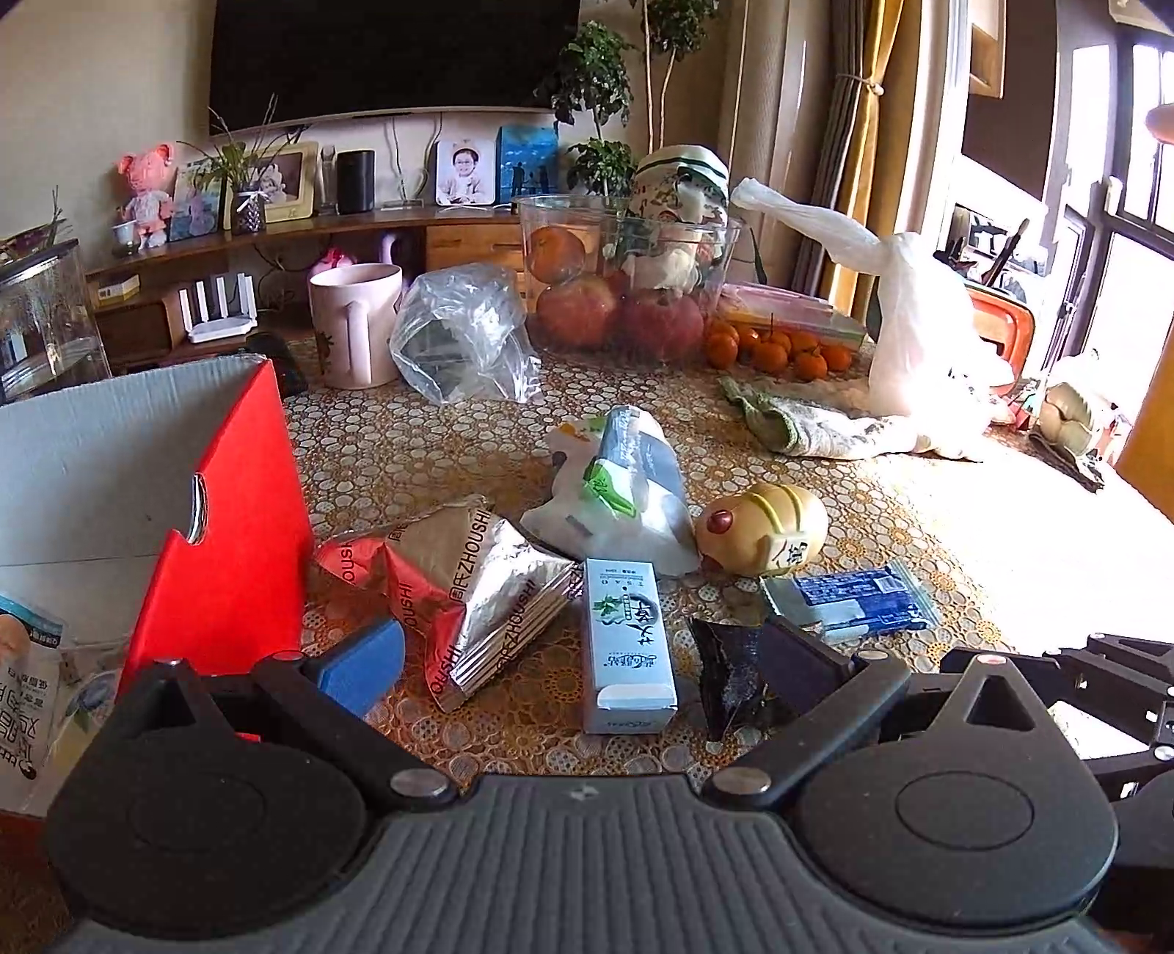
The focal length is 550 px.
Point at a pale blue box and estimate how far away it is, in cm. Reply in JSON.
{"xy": [628, 646], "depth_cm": 20.0}
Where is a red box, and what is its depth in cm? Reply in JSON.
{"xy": [221, 529], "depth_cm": 15.1}
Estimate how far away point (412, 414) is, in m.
0.404
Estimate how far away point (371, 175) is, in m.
1.455
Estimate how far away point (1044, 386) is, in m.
0.491
